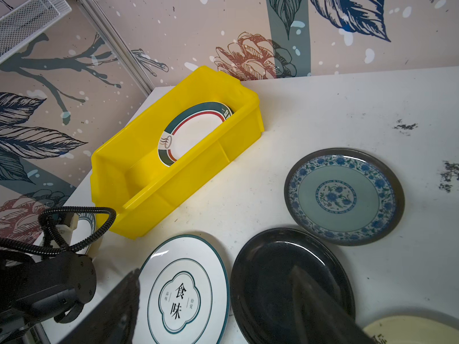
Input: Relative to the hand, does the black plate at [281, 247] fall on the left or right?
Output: Right.
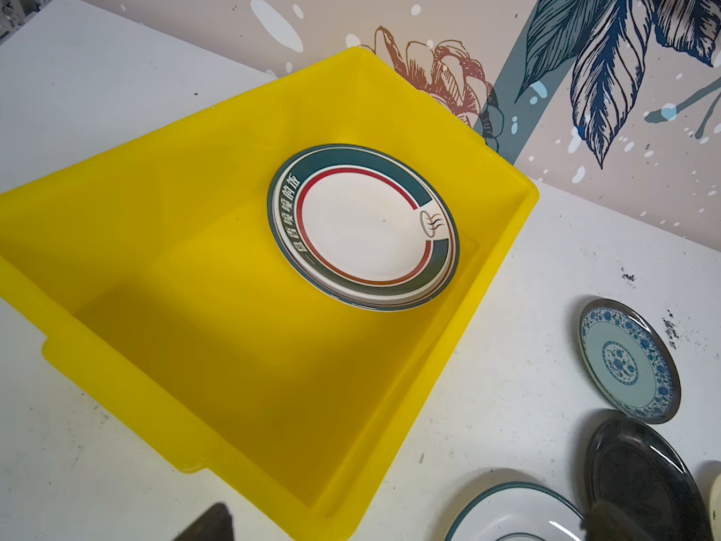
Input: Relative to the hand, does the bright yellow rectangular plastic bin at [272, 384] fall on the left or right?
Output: Left.
